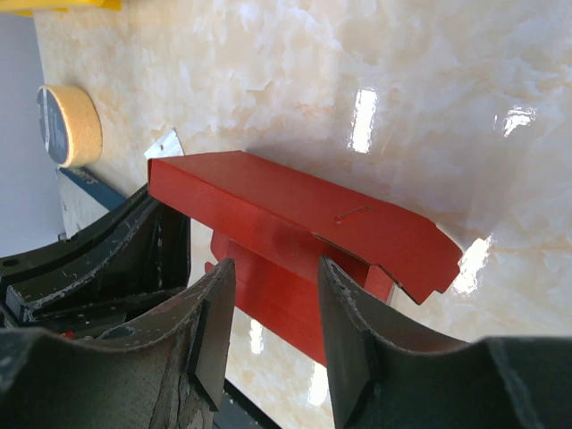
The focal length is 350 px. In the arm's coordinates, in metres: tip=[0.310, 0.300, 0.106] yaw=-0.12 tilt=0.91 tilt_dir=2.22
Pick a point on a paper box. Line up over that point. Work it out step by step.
Paper box: pixel (269, 210)
Spot straight below the gripper: (296, 256)
Gap right in the picture ≈ -0.017 m
Gap up in the picture ≈ 0.019 m
Picture right, in the arm's axes = (cos(yaw), sin(yaw)) = (cos(-0.12), sin(-0.12)) = (0.993, -0.120)
Picture up, in the arm's axes = (-sin(yaw), cos(yaw)) = (0.120, 0.993)
Move = gap right × picture right + gap up × picture up = -0.017 × (0.993, -0.120) + 0.019 × (0.120, 0.993) = (-0.015, 0.021) m
Target = tip + move = (0.310, 0.300) + (-0.015, 0.021) = (0.295, 0.321) m
Length of the move = √((-0.015)² + 0.021²) = 0.026 m
Lined up before moving (within 0.02 m)? 0.026 ≥ 0.02, so no
